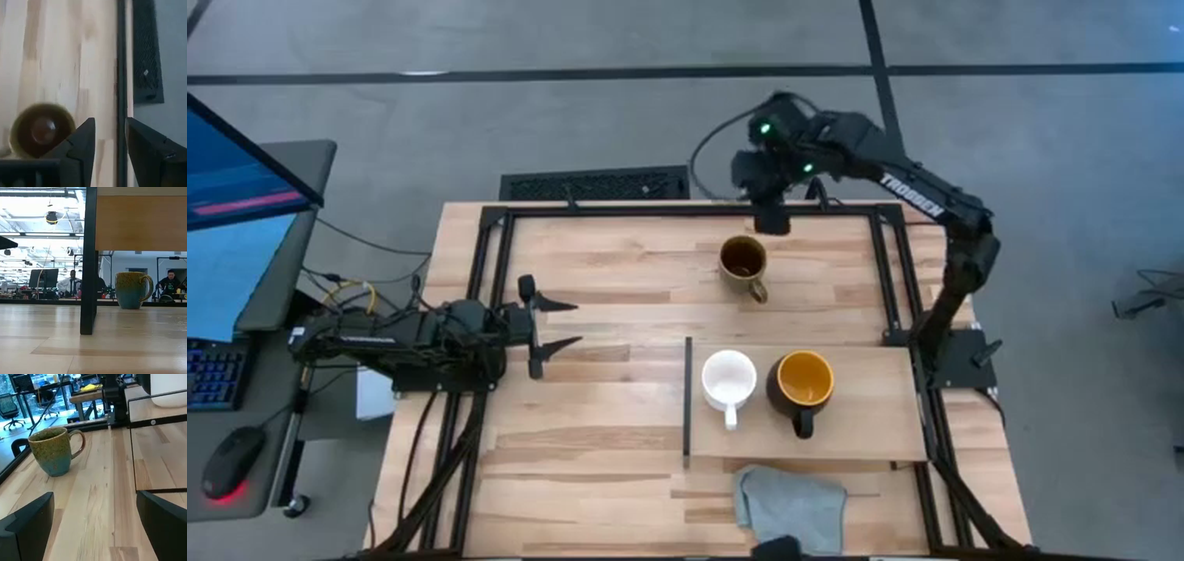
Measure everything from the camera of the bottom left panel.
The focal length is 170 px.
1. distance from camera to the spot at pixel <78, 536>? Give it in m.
Close to 0.280m.
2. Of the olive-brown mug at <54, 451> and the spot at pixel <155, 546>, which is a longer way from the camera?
The olive-brown mug at <54, 451> is the more distant one.
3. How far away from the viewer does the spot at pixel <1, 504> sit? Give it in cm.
Looks like 38.6cm.
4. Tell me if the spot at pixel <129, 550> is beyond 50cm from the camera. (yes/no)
No
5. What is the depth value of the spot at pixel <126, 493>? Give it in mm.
Roughly 361mm.
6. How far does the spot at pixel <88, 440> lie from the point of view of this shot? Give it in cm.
66.2cm from the camera.
